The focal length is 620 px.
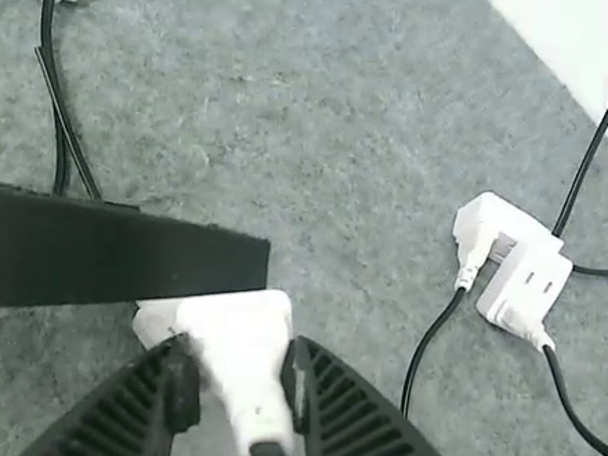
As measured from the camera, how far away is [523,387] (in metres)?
0.348

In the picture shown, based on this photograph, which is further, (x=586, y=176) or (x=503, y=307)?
(x=586, y=176)

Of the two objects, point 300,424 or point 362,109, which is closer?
point 300,424

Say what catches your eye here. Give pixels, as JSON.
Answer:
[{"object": "white outlet socket", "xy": [223, 324]}]

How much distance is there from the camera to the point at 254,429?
0.377 ft

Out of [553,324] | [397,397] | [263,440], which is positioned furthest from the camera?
[553,324]

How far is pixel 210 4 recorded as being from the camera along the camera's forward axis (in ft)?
1.277

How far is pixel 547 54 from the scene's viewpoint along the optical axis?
18.56 inches

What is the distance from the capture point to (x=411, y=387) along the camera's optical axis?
0.321 m

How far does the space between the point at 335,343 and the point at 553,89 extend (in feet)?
0.902

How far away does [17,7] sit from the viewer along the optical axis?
1.116 feet

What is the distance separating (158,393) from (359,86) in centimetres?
31.9

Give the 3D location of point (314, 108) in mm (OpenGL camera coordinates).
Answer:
(6, 72, -380)

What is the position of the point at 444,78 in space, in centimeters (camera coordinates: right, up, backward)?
(9.5, 10.2, -42.9)

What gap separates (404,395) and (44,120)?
23.1 centimetres

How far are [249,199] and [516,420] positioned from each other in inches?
7.33

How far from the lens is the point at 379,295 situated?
1.114 ft

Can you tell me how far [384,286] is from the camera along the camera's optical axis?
0.343 metres
